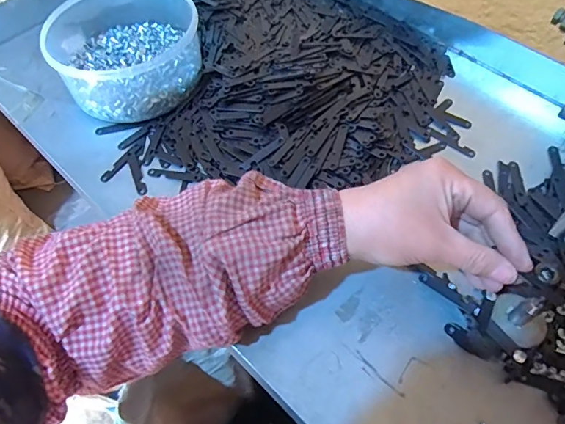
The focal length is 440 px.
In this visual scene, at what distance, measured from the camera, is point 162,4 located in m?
0.487

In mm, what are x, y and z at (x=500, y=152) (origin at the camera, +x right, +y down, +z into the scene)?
(205, -56, 423)

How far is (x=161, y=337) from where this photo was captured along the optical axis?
29.1 centimetres

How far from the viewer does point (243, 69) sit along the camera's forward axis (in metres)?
0.451

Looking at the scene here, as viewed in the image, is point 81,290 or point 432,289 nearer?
point 81,290

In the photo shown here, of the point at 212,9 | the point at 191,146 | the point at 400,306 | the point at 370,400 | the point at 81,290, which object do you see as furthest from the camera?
the point at 212,9

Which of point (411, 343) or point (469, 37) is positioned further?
point (469, 37)

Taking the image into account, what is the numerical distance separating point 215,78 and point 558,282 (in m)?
0.354

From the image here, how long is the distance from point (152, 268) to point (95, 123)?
0.229m

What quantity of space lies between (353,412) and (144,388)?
40.8 centimetres

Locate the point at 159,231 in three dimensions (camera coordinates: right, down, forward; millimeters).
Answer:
(-78, 12, 280)

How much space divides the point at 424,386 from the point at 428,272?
87mm

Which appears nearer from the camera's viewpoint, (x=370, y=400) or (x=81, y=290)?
(x=81, y=290)

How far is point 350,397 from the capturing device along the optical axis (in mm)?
307

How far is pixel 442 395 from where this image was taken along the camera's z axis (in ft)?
1.009

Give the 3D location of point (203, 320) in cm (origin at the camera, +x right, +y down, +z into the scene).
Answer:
(-5.1, 7.0, 28.4)

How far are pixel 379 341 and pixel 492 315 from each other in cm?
8.2

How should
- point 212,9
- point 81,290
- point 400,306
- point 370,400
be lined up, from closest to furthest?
1. point 81,290
2. point 370,400
3. point 400,306
4. point 212,9

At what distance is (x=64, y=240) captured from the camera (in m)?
0.284

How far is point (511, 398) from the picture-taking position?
0.306m

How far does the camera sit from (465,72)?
1.580 feet

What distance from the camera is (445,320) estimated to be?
334 millimetres

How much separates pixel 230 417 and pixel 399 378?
691 millimetres
